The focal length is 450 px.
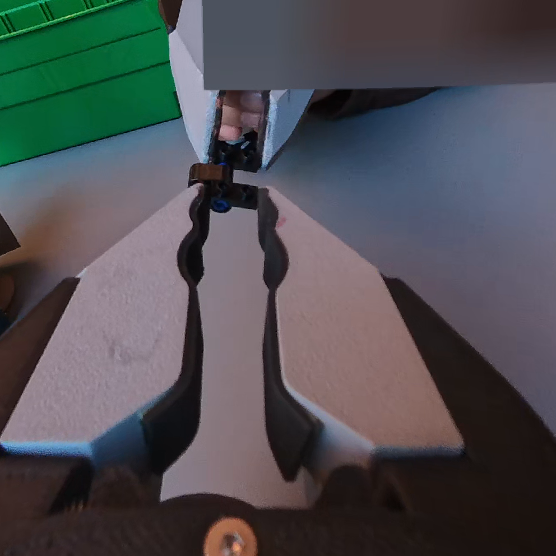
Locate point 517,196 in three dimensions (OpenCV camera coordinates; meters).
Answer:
(0.123, -0.045, 0.246)

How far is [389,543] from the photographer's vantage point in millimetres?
55

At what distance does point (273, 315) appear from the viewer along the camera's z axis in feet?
0.291

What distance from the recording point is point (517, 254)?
22.2 centimetres

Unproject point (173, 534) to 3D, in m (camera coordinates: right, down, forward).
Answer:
(-0.012, 0.028, 0.053)

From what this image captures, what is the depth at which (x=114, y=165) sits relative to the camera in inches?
13.31

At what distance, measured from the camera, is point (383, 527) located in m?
0.056

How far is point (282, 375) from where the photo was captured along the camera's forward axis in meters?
0.076

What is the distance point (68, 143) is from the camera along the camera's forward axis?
0.363m

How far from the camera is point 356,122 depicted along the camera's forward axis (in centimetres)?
31.6

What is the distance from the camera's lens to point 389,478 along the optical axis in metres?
0.066

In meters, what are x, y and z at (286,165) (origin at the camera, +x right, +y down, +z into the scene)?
(0.004, -0.078, 0.298)

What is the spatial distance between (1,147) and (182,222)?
33.8 centimetres
